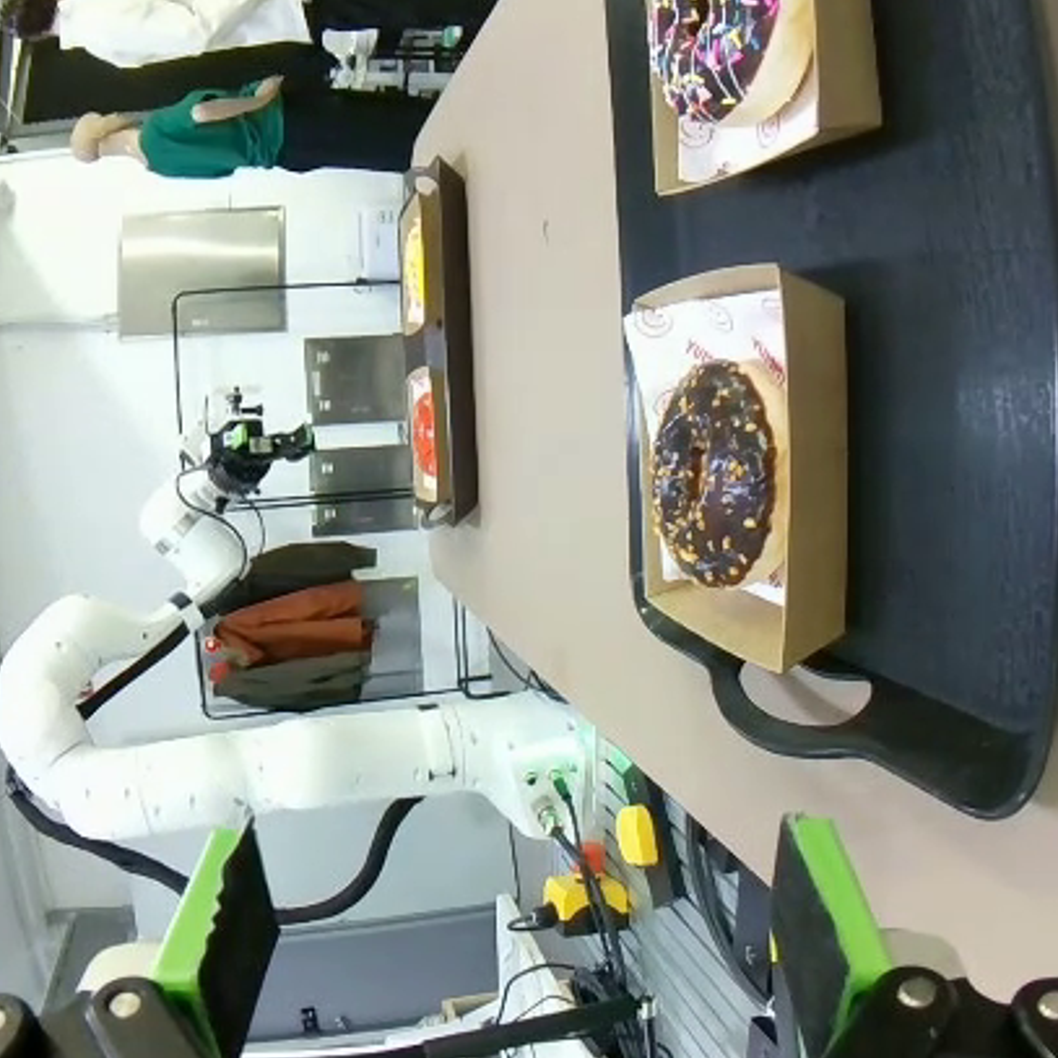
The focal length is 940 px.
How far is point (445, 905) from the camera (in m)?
4.437
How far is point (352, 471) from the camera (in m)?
4.502
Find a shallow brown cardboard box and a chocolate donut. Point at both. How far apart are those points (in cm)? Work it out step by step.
Shallow brown cardboard box: at (770, 635), depth ~ 34.6 cm
Chocolate donut: at (718, 440), depth ~ 36.6 cm
Difference across the image ~ 7.8 cm
Depth difference = 36.6 - 34.6 = 2.0 cm
Total distance = sqrt(difference across the image**2 + depth difference**2) = sqrt(7.8**2 + 2.0**2) = 8.1 cm
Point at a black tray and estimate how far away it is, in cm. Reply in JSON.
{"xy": [926, 219], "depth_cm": 26.8}
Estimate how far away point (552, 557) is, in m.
0.728
